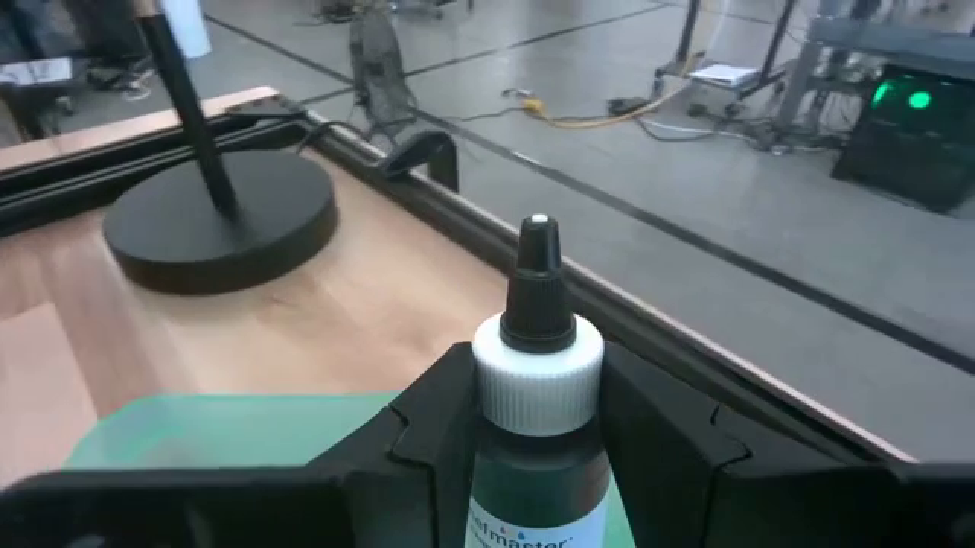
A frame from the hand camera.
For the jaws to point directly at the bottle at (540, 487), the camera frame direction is down.
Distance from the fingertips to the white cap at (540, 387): 1.8 centimeters.
